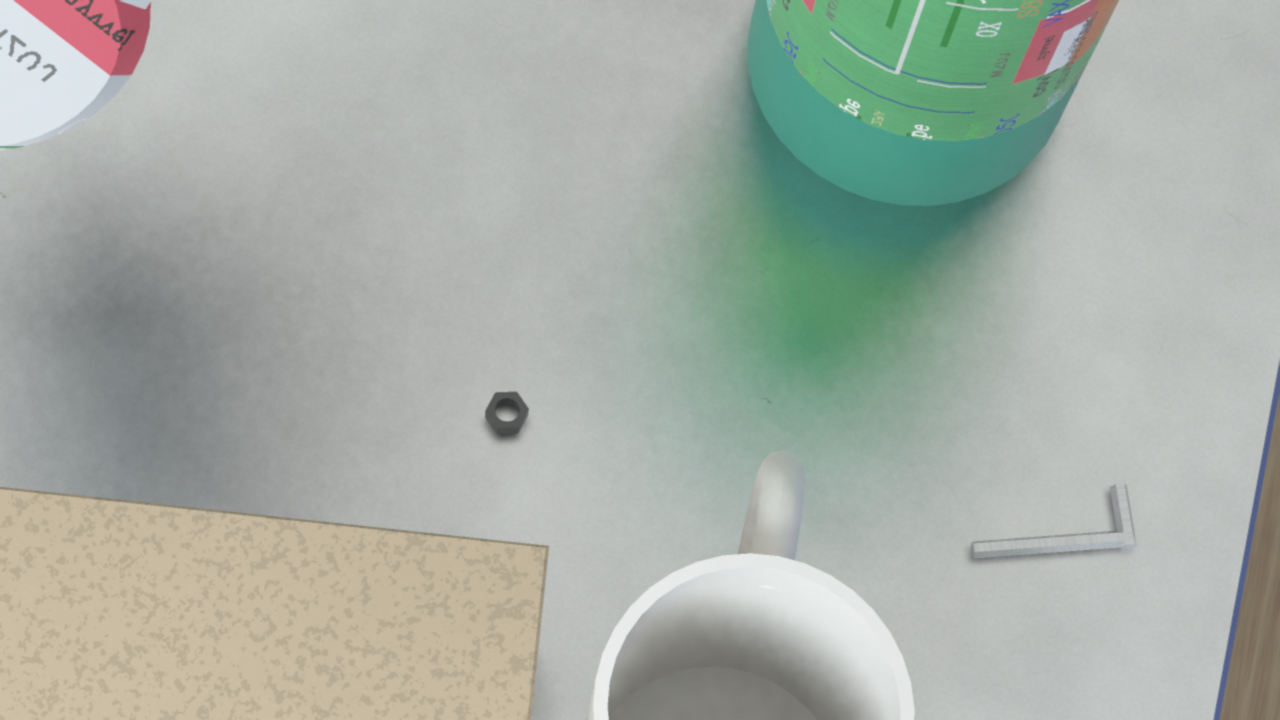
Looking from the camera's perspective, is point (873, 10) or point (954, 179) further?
point (954, 179)

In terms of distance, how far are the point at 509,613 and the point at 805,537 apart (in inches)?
4.67

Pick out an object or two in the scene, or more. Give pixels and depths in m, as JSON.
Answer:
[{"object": "nut", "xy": [511, 401], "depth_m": 0.703}]

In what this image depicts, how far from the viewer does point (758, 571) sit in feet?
1.99

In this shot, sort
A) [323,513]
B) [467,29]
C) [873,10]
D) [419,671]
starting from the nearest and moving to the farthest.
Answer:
[419,671] → [873,10] → [323,513] → [467,29]

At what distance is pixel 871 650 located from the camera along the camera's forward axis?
1.996 ft

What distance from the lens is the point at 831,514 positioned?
0.70 metres

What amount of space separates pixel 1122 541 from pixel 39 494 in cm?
27.1

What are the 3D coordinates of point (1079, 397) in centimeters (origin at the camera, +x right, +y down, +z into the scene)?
(11.4, 1.0, 71.9)

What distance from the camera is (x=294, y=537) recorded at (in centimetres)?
60.7

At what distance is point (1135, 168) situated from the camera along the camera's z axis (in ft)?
2.44

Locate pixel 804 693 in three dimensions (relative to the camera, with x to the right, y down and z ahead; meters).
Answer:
(0.040, 0.081, 0.673)

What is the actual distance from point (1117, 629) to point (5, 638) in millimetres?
276

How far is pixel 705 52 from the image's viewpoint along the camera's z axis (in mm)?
747

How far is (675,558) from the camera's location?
69.5cm

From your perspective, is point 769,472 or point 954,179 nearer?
point 769,472

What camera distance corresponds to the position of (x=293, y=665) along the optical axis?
0.60 m

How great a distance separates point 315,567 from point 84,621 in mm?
51
